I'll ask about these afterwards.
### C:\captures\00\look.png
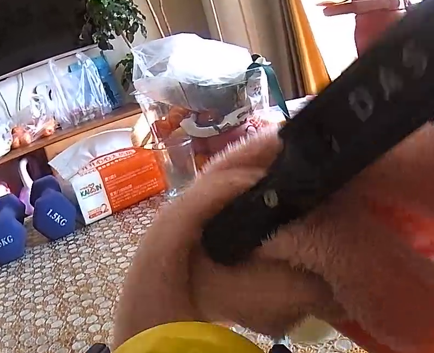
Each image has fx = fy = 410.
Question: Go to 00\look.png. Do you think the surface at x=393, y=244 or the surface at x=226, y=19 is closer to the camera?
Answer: The nearer one is the surface at x=393, y=244.

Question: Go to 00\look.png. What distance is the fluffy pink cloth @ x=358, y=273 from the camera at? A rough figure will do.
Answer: 12 centimetres.

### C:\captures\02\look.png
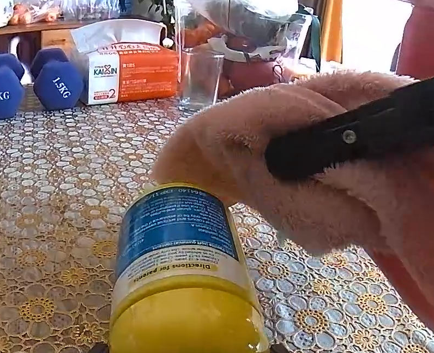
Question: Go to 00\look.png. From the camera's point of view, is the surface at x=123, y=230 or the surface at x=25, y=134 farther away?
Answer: I think the surface at x=25, y=134.

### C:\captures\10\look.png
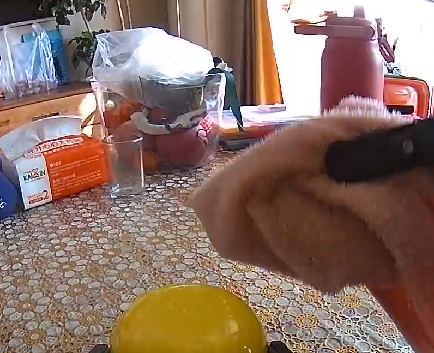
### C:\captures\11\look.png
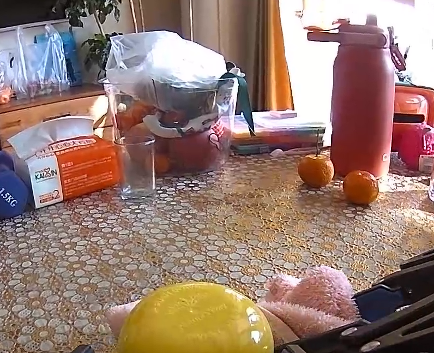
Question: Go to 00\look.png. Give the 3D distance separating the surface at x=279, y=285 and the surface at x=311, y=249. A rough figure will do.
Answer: Best guess: 2 centimetres.

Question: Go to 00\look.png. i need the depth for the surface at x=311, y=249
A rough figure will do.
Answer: That's 13 centimetres.

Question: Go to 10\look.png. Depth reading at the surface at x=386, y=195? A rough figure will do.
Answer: It's roughly 15 centimetres from the lens.

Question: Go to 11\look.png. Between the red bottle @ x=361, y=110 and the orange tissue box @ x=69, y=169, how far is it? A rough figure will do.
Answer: Somewhere around 43 centimetres.

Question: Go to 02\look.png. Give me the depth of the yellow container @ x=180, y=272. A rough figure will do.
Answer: Approximately 13 centimetres.

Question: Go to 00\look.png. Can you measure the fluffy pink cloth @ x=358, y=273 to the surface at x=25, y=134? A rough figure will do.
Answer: Close to 177 centimetres.

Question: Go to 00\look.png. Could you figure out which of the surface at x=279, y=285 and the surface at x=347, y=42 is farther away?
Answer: The farther one is the surface at x=347, y=42.

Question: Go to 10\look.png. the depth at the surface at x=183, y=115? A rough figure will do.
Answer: Roughly 61 centimetres from the viewpoint.

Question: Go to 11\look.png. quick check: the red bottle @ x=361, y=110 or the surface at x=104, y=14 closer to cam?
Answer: the red bottle @ x=361, y=110

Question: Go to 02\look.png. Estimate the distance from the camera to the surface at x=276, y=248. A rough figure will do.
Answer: I'd estimate 27 centimetres.

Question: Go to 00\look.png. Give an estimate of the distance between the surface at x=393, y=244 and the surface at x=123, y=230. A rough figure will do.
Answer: That's roughly 41 centimetres.

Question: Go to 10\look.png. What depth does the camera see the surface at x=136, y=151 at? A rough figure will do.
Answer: Around 52 centimetres.

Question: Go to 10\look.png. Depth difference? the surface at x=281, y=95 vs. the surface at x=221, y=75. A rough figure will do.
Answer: Around 109 centimetres, I think.

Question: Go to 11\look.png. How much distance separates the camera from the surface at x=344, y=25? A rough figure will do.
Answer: The camera is 56 centimetres from the surface at x=344, y=25.

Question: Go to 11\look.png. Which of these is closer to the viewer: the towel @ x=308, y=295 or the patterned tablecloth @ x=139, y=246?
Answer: The towel, by the look of it.

